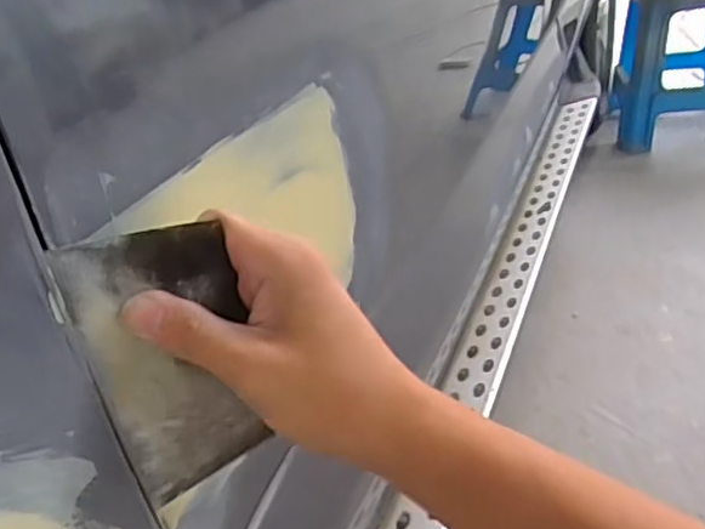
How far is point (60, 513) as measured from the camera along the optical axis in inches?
11.08

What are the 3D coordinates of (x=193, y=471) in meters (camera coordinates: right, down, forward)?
(-0.075, 0.097, 0.341)

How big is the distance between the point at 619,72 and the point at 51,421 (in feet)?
7.606

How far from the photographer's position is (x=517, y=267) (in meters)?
1.191

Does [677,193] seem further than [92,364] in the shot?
Yes

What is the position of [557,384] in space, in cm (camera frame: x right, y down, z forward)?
(38.3, 22.4, 139.5)

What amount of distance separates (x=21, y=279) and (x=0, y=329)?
1.9 centimetres

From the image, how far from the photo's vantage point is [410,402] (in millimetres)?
297

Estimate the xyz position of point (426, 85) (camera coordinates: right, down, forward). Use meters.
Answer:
(0.151, -0.367, 1.517)

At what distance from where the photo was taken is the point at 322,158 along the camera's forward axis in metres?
0.458

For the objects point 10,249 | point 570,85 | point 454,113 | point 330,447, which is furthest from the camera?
point 570,85

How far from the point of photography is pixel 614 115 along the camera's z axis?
2217 mm

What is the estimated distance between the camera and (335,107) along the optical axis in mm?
471

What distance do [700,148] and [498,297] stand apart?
1270 mm

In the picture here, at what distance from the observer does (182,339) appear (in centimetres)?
29.7

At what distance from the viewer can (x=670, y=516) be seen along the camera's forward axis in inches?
11.44

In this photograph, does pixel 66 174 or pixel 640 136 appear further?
pixel 640 136

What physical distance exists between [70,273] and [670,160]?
2.040 metres

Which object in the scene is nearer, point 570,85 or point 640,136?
point 570,85

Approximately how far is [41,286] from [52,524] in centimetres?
9.2

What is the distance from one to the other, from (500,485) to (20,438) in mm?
183

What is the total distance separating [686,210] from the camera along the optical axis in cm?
186.6

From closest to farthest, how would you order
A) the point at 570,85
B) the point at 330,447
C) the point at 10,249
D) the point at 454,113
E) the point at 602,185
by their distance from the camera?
the point at 10,249, the point at 330,447, the point at 454,113, the point at 570,85, the point at 602,185
